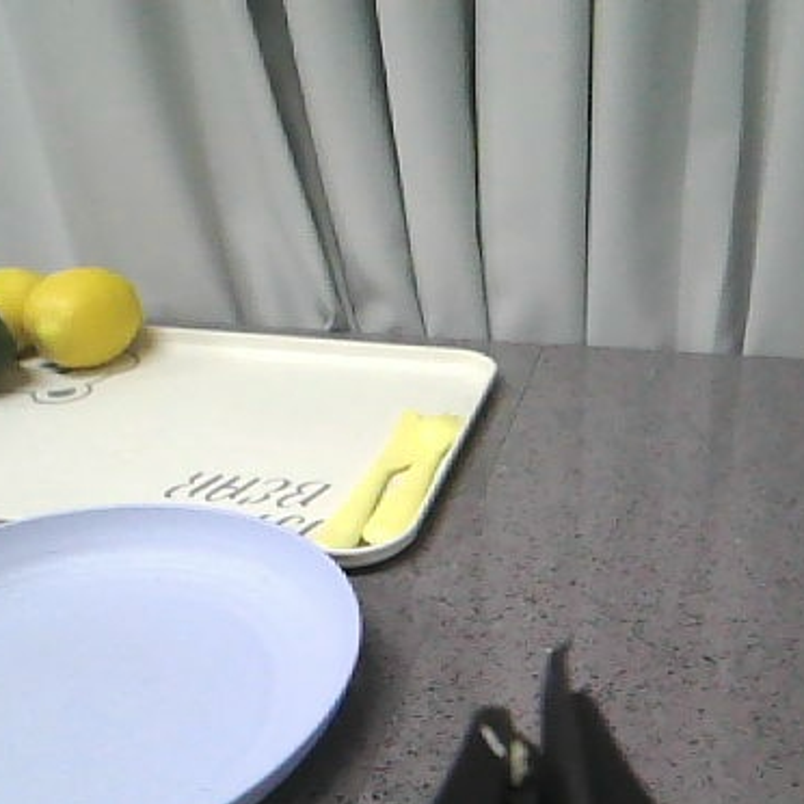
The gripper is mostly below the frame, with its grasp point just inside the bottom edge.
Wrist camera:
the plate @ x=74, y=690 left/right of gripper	left
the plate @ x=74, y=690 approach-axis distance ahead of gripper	27.4 centimeters
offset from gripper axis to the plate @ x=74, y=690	18.1 centimeters to the left, 15.3 centimeters down
